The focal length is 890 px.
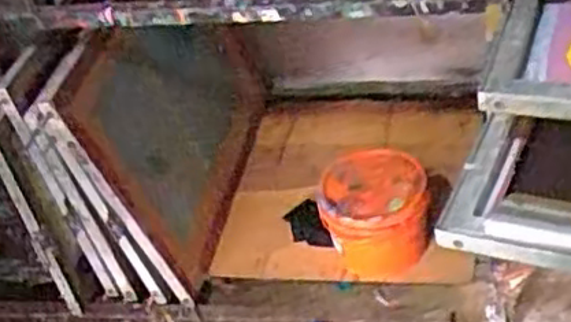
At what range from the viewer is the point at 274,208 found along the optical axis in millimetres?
1962

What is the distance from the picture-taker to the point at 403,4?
137.8cm

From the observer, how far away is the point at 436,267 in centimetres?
175.9

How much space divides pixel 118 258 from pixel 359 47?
80.9cm

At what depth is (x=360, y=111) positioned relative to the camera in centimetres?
222.3

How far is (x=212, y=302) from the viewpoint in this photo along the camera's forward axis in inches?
74.13

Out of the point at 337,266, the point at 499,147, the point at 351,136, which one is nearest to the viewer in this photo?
the point at 499,147

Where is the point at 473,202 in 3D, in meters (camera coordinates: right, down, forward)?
(0.224, 0.049, 1.051)

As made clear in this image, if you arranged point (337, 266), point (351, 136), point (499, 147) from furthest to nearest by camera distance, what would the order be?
point (351, 136) > point (337, 266) > point (499, 147)

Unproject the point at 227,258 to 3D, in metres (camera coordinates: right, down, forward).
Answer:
(-0.121, 0.206, 1.900)

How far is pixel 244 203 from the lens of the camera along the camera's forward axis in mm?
2041

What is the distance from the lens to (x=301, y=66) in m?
2.312

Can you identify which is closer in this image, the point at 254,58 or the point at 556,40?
the point at 556,40

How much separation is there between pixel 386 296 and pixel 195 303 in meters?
0.384

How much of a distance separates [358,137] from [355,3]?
0.785 metres

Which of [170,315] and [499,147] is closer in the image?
[499,147]

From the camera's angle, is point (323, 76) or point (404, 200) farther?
point (323, 76)

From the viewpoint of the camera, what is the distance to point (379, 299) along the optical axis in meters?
1.770

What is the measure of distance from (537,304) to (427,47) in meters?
0.695

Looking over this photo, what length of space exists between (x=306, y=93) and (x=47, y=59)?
909mm

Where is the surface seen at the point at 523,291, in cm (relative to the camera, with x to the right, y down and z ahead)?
(45.5, 24.8, 166.3)

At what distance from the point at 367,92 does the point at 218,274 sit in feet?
2.113

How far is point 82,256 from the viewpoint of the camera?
175.2 centimetres
